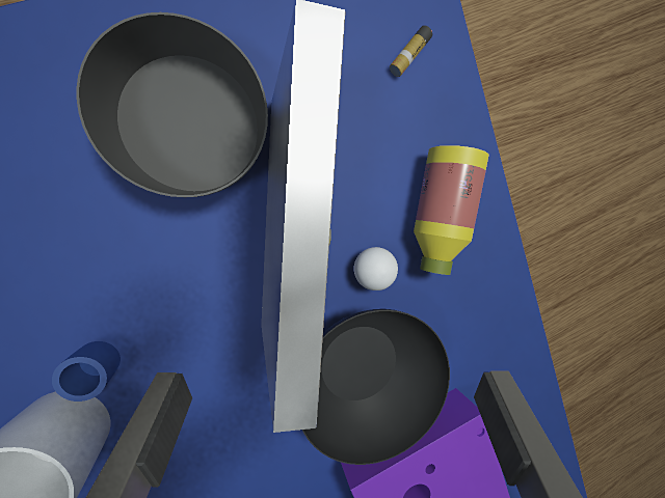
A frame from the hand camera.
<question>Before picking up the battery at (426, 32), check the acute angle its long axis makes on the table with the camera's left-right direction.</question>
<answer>~50 deg</answer>
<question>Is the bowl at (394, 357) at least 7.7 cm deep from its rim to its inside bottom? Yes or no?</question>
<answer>no</answer>
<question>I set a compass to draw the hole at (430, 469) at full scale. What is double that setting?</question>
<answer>~1.2 cm</answer>
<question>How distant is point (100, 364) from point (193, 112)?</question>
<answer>~22.1 cm</answer>
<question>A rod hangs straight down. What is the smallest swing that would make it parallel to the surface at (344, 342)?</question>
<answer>~90 deg</answer>
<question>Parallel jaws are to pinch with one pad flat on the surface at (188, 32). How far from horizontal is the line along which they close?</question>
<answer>~3 deg</answer>
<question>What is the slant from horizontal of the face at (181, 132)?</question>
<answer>~0 deg</answer>
